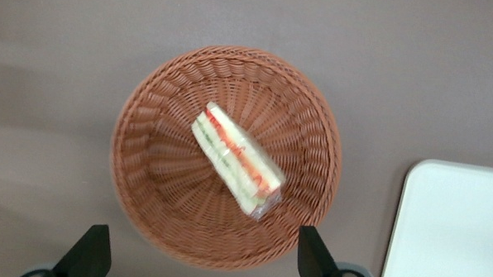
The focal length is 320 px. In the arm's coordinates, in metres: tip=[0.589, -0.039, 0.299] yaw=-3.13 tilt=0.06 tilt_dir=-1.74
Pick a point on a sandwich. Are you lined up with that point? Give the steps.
Sandwich: at (236, 159)
Going straight down, the gripper lands at: (217, 152)
Offset right in the picture: about 0.021 m
Offset up in the picture: about -0.005 m
Picture right, in the arm's axes = (cos(yaw), sin(yaw)) = (cos(-3.13), sin(-3.13)) = (-1.000, -0.012)
Picture up, in the arm's axes = (-sin(yaw), cos(yaw)) = (0.012, -1.000)
Move = offset right * picture right + offset up * picture up = 0.021 * (-1.000, -0.012) + (-0.005) * (0.012, -1.000) = (-0.021, 0.005) m
Goal = tip + move = (0.589, -0.039) + (-0.021, 0.005) = (0.568, -0.034) m
Length of the move = sqrt((-0.021)^2 + 0.005^2) = 0.022 m
Lined up (within 0.02 m)? 0.022 >= 0.02, so no
